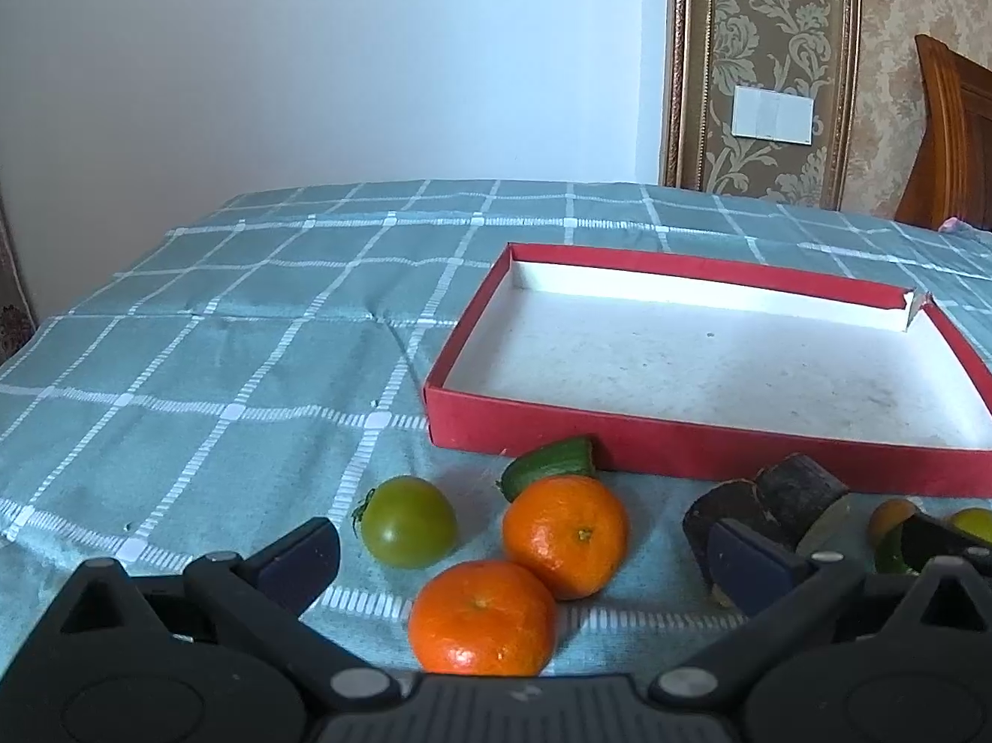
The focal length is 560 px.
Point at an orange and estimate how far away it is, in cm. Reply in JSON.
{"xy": [567, 526], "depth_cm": 17.4}
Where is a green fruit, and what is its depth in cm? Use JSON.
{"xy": [408, 519], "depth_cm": 18.5}
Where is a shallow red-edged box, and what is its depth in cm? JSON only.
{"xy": [691, 367], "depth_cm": 31.0}
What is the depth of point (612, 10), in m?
0.756
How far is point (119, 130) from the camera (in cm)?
69.1
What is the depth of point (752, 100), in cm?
79.3
